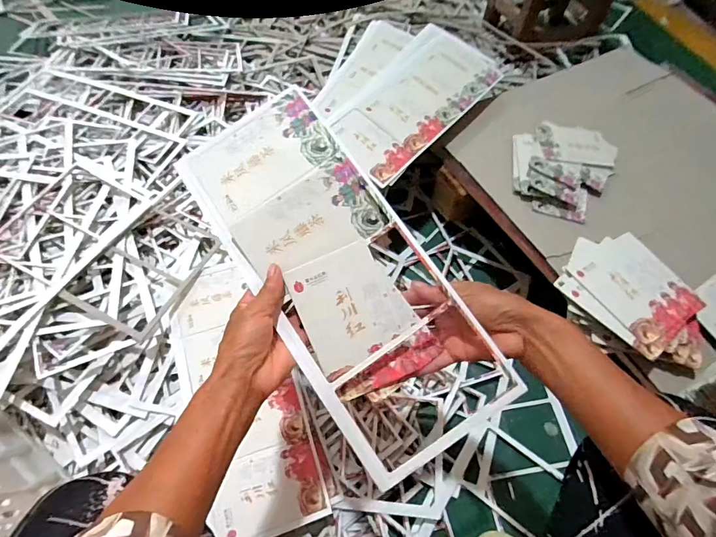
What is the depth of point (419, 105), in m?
0.737
